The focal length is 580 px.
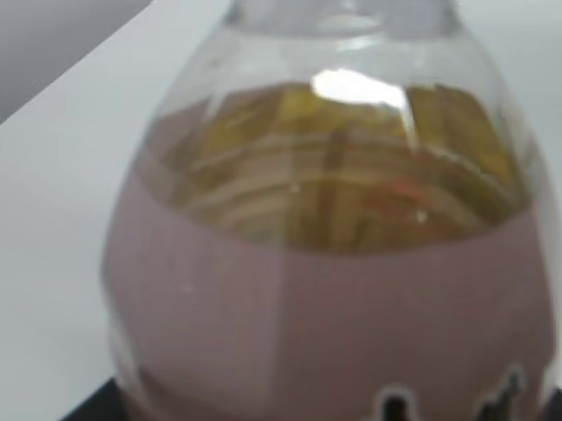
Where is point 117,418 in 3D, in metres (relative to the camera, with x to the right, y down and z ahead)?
(-0.023, 0.029, 0.085)

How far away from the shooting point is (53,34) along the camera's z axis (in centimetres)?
57.6

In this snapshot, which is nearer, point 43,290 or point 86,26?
point 43,290

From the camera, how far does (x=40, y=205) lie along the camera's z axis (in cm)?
37.3

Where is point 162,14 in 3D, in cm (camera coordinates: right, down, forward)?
(-11.1, -18.4, 55.0)

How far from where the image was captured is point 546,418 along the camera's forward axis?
3.27 inches

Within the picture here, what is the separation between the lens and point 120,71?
48.7 cm

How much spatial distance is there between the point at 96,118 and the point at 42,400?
0.764 feet

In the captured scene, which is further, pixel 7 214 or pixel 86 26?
pixel 86 26

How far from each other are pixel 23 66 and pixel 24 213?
24.3 cm

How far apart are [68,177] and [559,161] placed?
30.0 centimetres

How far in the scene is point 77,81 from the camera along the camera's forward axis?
489 mm

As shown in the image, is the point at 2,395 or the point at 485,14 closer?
the point at 2,395

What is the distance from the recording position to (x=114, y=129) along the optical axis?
421mm

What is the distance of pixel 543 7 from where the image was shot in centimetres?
43.1

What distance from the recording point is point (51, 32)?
572 millimetres

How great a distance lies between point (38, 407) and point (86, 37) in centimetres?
44.3

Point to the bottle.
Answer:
(334,318)
